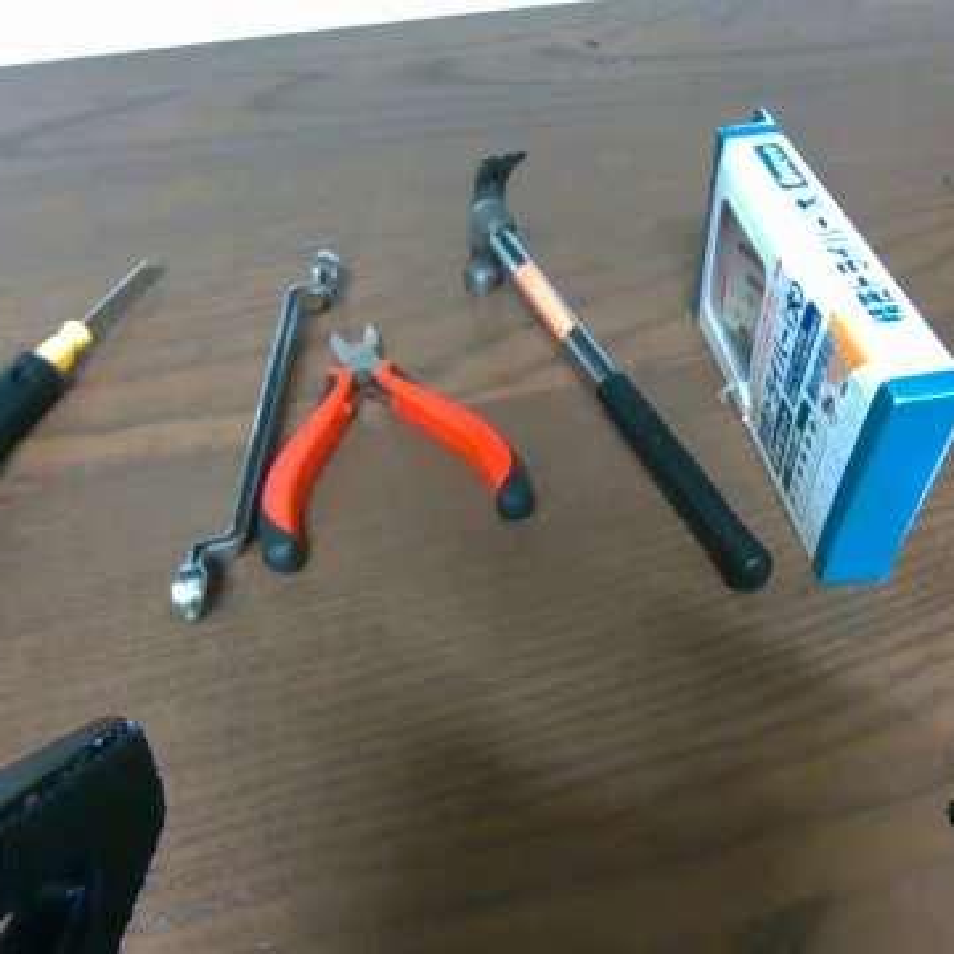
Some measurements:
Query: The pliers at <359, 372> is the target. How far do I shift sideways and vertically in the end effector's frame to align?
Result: 0.066 m left, 0.021 m down
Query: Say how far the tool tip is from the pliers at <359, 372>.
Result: about 0.226 m
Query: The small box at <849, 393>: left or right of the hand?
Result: right
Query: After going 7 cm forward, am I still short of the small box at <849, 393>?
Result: yes
